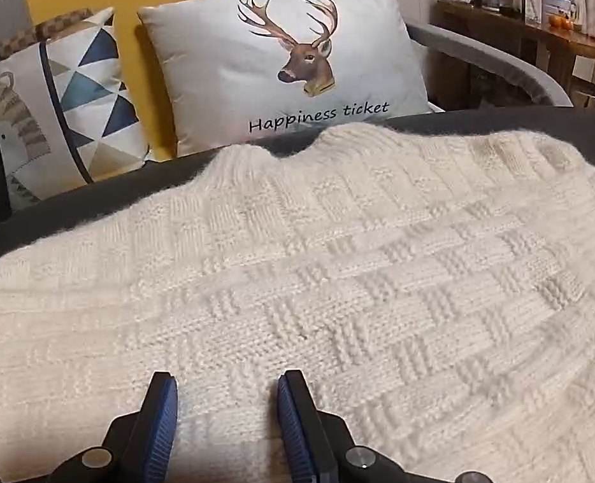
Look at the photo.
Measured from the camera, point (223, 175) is 22.4 cm away.
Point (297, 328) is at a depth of 13.0 cm.
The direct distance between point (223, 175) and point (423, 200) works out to 11.3 cm.
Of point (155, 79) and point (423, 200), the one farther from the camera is point (155, 79).
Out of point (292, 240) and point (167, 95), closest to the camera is point (292, 240).
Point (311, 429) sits 8.8 cm from the camera.
